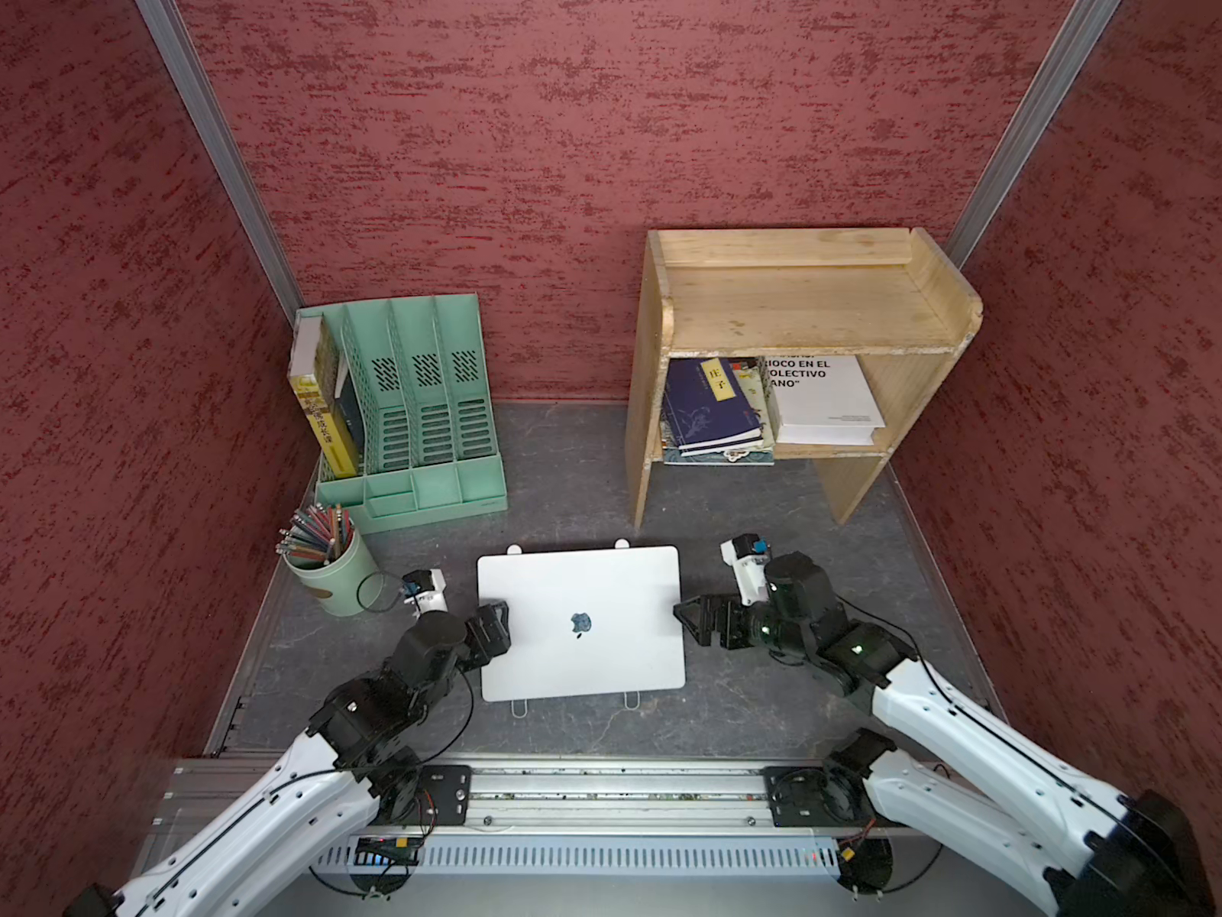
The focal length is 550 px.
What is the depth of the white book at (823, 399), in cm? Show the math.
Real size ≈ 17.2 cm
Endpoints: (769, 399), (877, 399)
Size in the image = 877 - 769 = 108 px
Depth = focal length * real size / size in the image = 550 * 17.2 / 108 = 87.6 cm
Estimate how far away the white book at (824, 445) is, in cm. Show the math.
Real size ≈ 14.9 cm
Endpoints: (777, 445), (871, 445)
Size in the image = 871 - 777 = 94 px
Depth = focal length * real size / size in the image = 550 * 14.9 / 94 = 87.2 cm
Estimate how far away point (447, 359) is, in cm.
115.1
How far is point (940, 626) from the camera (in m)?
0.931
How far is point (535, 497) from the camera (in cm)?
107.5
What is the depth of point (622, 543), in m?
0.854
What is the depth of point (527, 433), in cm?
117.9
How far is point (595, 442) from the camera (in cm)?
116.5
